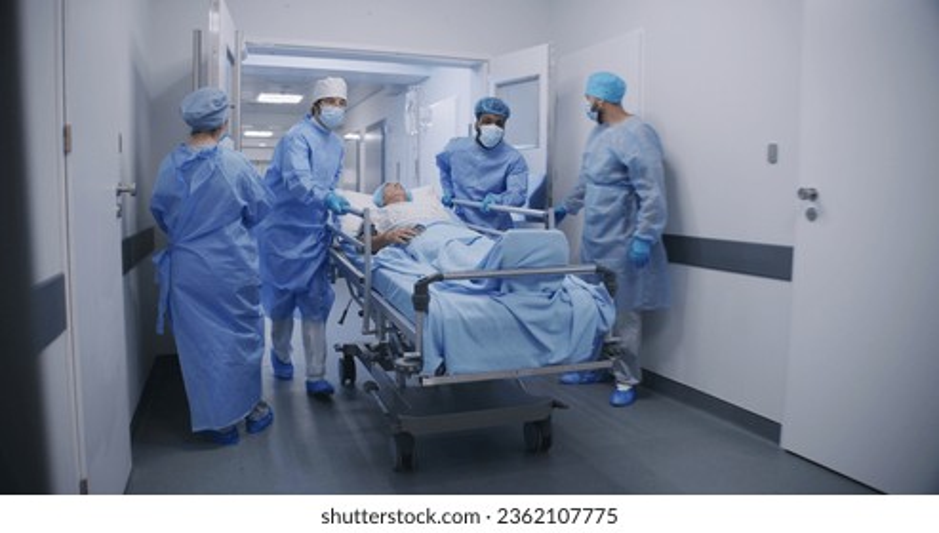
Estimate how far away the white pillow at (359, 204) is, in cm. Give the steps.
Opposite edges: (354, 191), (354, 236)
Real span ≈ 25.8 cm
Span in pixels = 236 − 191 = 45 px
Focal length ≈ 680 px
Distance = focal length × real span / span in pixels = 680 × 25.8 / 45 = 389.9 cm
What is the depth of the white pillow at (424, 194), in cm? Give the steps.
Opposite edges: (410, 192), (439, 193)
Real span ≈ 17.5 cm
Span in pixels = √((439 − 410)² + (193 − 192)²) = 29 px
Distance = focal length × real span / span in pixels = 680 × 17.5 / 29 = 410.3 cm
